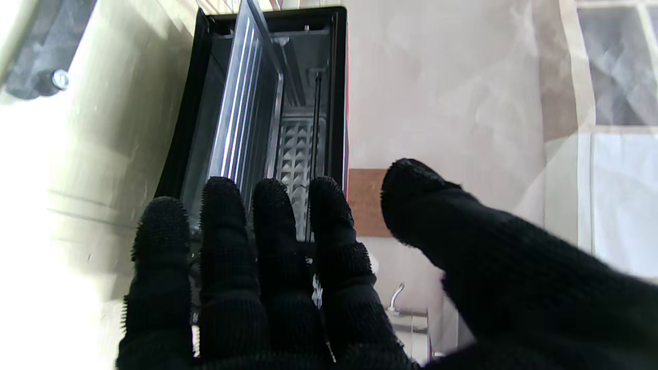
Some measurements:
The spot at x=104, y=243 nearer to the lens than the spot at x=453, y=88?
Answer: yes
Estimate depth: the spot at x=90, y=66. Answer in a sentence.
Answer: The estimated depth of the spot at x=90, y=66 from the camera is 211 millimeters.
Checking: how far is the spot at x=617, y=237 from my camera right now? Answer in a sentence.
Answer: The spot at x=617, y=237 appears at a camera distance of 576 millimeters.
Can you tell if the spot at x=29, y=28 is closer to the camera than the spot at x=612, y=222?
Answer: yes
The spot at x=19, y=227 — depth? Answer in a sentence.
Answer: From the viewpoint of this photo, the spot at x=19, y=227 is 168 millimeters away.
